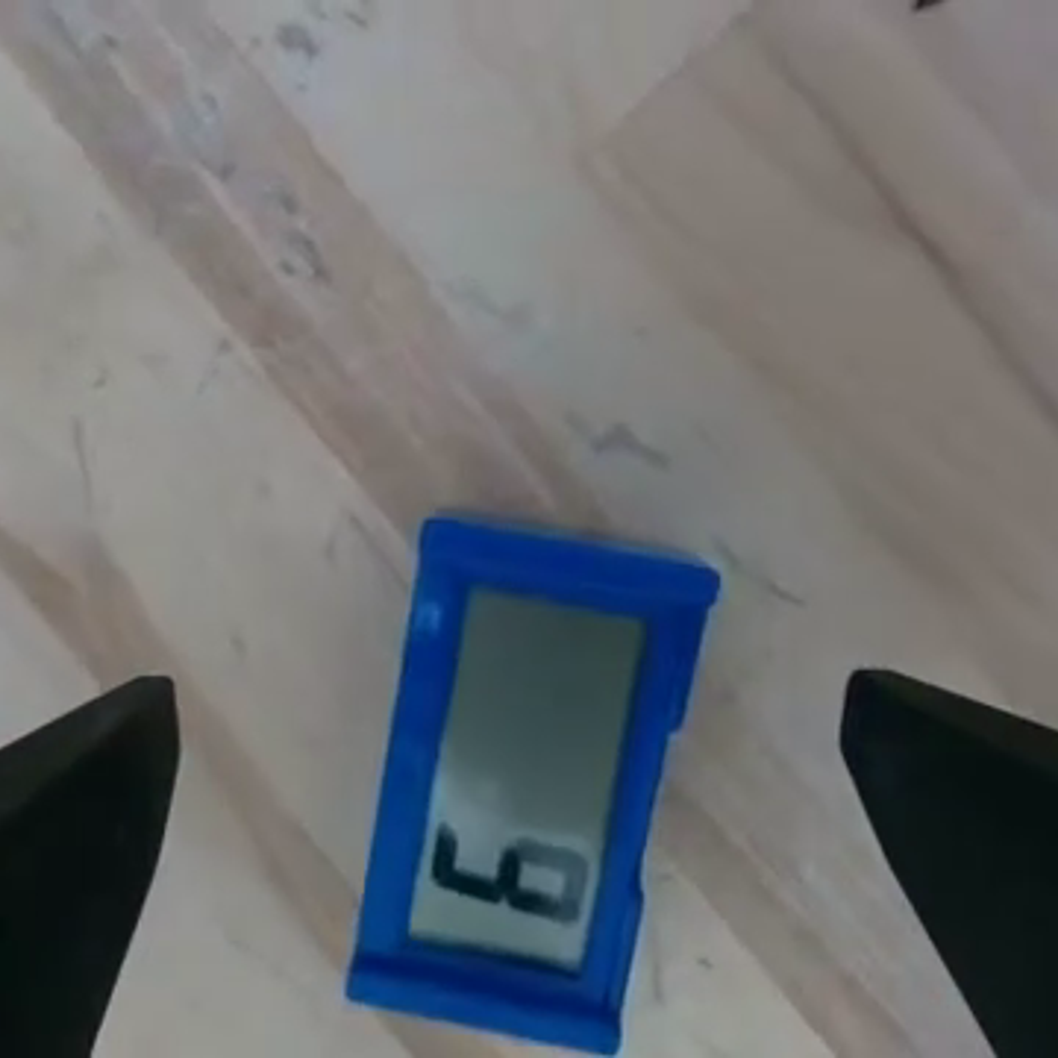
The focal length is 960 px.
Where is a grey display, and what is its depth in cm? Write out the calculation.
Pixel: (506, 894)
Endpoints: (496, 950), (559, 606)
Apparent size = √((559 − 496)² + (950 − 606)²) = 350 px
True size ≈ 4.4 cm
Distance = focal length × true size ÷ apparent size = 960 × 4.4 ÷ 350 = 12.1 cm
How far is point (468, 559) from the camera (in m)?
0.111
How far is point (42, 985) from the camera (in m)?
0.077
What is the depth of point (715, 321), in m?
0.116
